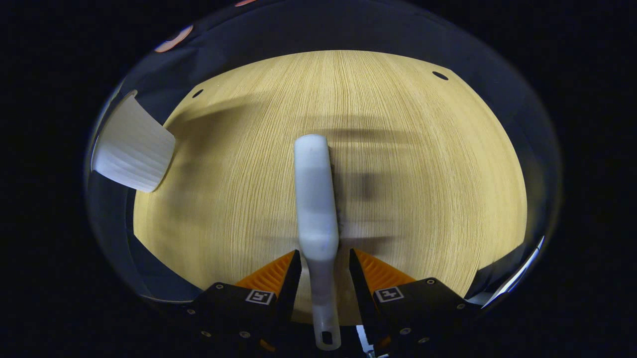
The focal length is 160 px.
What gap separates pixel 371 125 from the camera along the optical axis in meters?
0.204

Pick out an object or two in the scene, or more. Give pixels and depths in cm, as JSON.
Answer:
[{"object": "table", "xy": [423, 174], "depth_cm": 17.2}, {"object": "white broom", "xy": [316, 199], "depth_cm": 13.7}]

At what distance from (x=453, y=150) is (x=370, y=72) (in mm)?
246

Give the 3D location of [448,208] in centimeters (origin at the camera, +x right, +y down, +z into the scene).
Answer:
(16.4, 3.7, 15.2)

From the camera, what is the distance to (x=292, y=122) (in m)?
0.219

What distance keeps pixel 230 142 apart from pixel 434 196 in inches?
12.01

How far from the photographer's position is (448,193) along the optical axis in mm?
158

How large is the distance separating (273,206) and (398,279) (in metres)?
0.153

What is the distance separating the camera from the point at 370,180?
17.6 centimetres

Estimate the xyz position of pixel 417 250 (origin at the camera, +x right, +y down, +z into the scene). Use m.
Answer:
(0.112, 0.088, 0.143)

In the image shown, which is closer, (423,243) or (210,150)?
(423,243)

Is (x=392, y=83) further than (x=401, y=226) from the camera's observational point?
Yes

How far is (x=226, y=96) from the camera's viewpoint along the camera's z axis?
0.272 metres

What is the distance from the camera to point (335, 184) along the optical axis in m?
0.178

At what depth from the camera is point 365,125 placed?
204mm

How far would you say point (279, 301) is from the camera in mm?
68

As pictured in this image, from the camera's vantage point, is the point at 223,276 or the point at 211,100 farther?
the point at 211,100

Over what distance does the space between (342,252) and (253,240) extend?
105 millimetres
